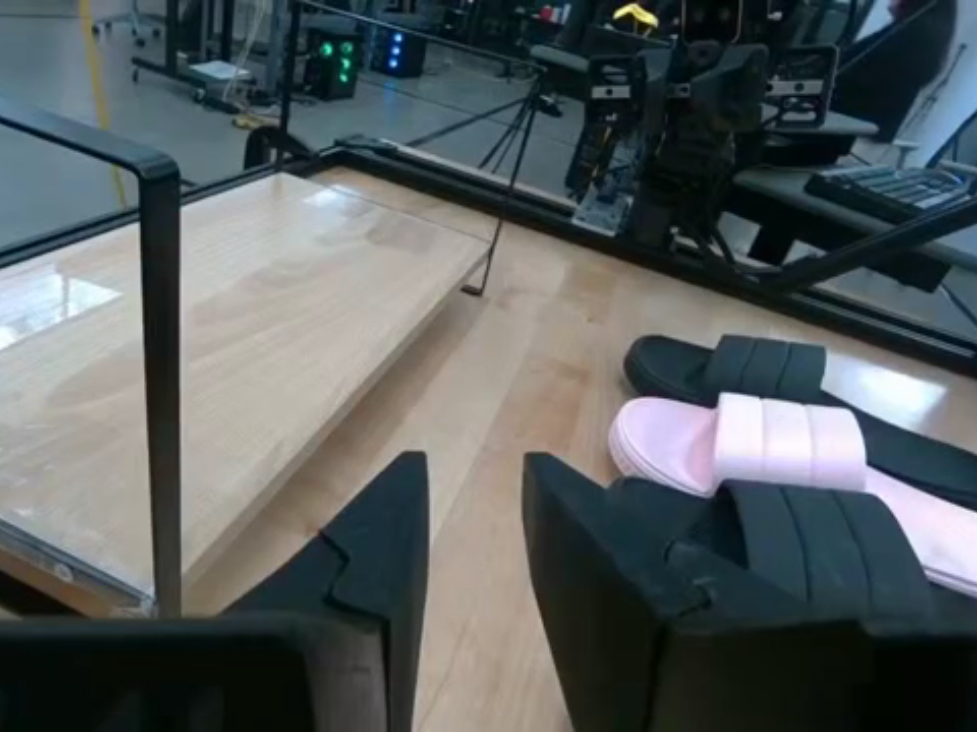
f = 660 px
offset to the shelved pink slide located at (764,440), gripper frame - Right: 0.170 m, down: 0.097 m and forward: 0.218 m.
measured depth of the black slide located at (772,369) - 0.419 m.
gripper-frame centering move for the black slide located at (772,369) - Right: 0.212 m and down: 0.085 m.
